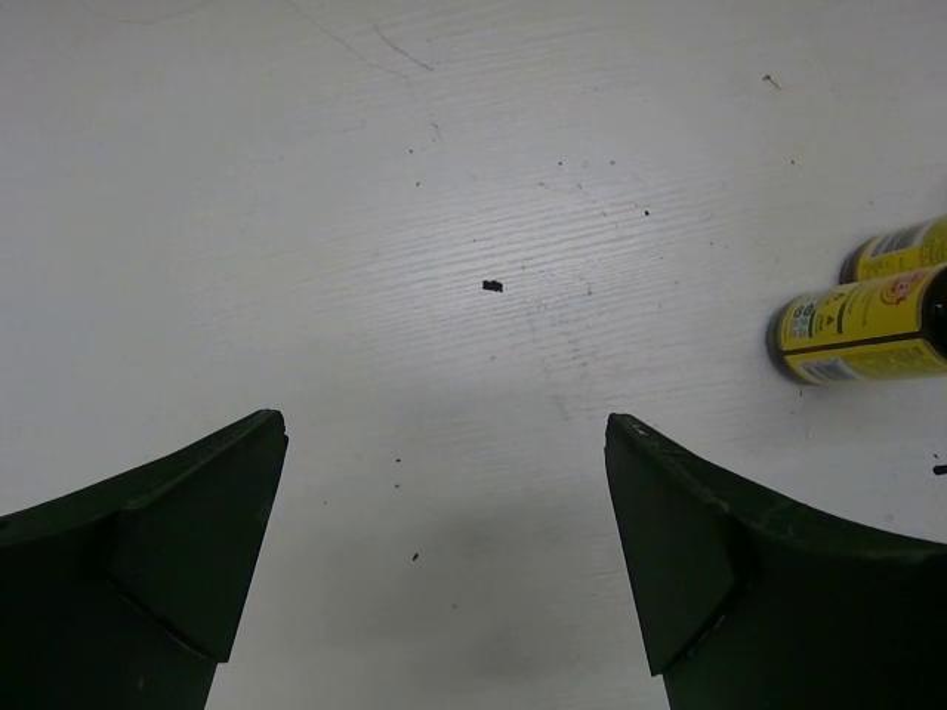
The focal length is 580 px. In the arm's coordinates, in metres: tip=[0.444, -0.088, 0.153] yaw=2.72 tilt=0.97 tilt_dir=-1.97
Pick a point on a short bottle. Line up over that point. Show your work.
Short bottle: pixel (879, 329)
Going straight down, the gripper lands at: (464, 418)
Error right in the image: about 0.150 m
Error up in the image: about 0.032 m
Image right, in the arm's axes = (cos(yaw), sin(yaw)) = (cos(2.72), sin(2.72)) = (-0.912, 0.409)
Image up, in the arm's axes = (-sin(yaw), cos(yaw)) = (-0.409, -0.912)
Move = error right * image right + error up * image up = 0.150 * (-0.912, 0.409) + 0.032 * (-0.409, -0.912) = (-0.150, 0.032) m
Goal = tip + move = (0.444, -0.088) + (-0.150, 0.032) = (0.294, -0.056) m
Length of the move = sqrt((-0.150)^2 + 0.032^2) = 0.153 m
Lined up before the move (within 0.02 m)? 0.153 >= 0.02, so no
